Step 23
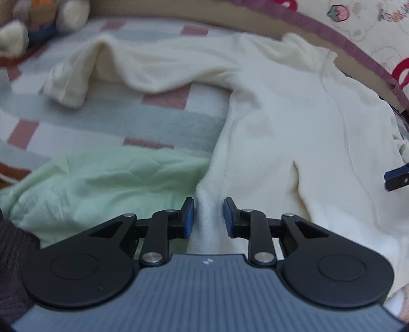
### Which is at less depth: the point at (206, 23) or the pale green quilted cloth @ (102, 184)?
pale green quilted cloth @ (102, 184)

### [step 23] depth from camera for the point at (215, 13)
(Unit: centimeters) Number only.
40.7

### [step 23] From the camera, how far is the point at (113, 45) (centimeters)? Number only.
19.3

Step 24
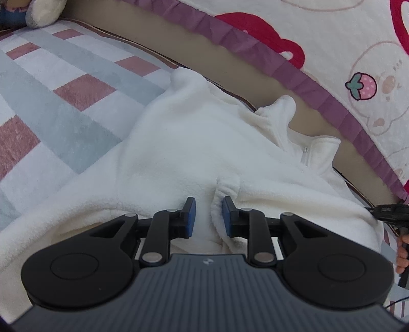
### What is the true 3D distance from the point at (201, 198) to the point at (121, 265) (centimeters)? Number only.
10.1

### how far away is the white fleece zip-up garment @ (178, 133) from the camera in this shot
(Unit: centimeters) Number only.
18.1

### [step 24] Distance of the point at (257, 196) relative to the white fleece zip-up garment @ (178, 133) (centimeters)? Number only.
9.4

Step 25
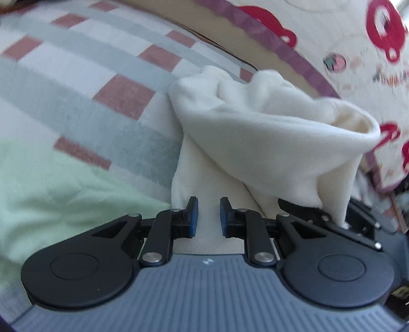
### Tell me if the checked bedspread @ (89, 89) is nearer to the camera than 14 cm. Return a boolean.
false

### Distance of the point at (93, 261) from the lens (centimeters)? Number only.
5.5

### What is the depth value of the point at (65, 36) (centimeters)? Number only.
22.3

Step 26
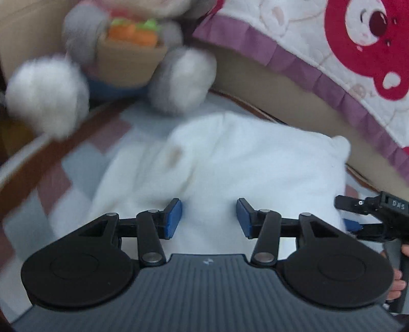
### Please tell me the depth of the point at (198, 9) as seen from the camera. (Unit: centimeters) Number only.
21.8

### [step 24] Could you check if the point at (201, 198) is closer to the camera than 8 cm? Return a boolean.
false

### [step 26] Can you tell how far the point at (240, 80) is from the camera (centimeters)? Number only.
34.2

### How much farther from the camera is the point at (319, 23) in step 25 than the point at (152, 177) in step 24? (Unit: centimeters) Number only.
19.4

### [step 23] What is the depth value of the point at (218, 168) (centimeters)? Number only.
16.9

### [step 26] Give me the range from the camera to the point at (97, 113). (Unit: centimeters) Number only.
27.3

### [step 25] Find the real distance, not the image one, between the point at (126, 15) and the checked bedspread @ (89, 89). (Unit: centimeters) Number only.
32.7

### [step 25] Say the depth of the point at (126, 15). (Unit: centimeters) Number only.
35.3

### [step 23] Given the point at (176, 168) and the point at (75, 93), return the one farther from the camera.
point at (75, 93)

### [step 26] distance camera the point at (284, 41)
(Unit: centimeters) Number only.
24.0

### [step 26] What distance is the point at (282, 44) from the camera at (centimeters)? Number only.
24.3

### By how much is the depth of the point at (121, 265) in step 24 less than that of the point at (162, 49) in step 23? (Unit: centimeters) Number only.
26.0

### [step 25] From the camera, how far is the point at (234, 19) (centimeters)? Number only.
40.2

